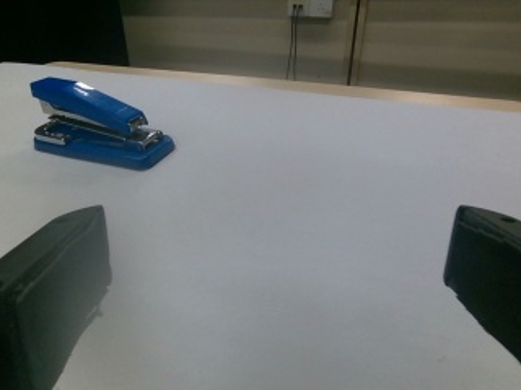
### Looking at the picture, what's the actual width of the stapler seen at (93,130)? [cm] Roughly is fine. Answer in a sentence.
The breadth of the stapler seen at (93,130) is about 6 centimeters.

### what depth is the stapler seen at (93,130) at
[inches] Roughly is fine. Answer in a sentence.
Looking through the camera, the stapler seen at (93,130) is about 12 inches away.

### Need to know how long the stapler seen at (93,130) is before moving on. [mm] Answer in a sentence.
Tip to tip, the stapler seen at (93,130) measures about 120 millimeters.

